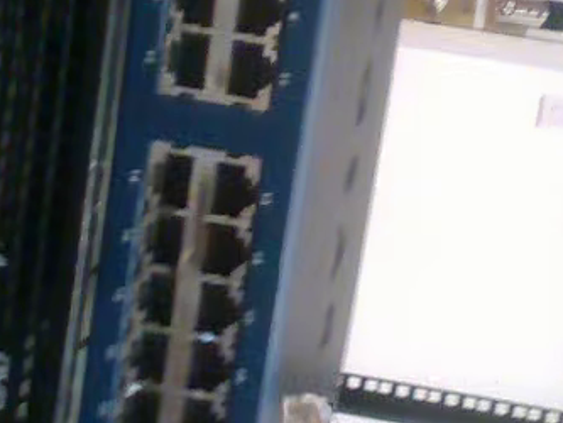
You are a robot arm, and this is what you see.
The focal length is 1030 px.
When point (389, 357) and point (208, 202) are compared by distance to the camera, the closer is point (208, 202).
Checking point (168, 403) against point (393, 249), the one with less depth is point (168, 403).
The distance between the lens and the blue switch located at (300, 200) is 24.4 centimetres.
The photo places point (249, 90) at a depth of 24.1 centimetres.
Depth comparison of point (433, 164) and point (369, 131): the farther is point (433, 164).
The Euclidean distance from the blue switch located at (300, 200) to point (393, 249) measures 105.1 centimetres.
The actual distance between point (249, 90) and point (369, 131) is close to 16.7 centimetres.
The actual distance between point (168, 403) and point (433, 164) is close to 105.3 centimetres.
